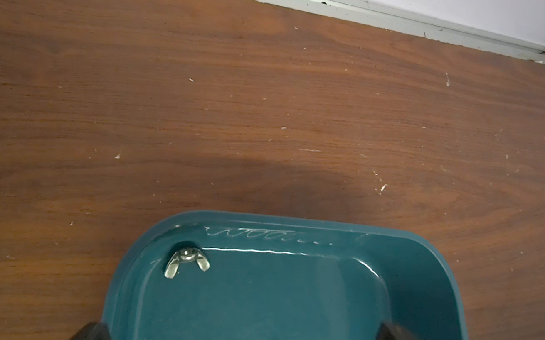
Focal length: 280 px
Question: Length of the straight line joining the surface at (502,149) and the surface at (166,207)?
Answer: Approx. 45.0 centimetres.

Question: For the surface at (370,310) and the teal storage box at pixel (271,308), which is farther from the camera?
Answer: The surface at (370,310).

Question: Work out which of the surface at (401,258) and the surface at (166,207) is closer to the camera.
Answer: The surface at (166,207).

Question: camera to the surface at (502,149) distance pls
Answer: Approx. 42.3 centimetres.

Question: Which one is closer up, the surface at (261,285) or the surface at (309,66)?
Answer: The surface at (261,285).

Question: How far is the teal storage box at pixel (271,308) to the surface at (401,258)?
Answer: Approx. 11.9 centimetres.

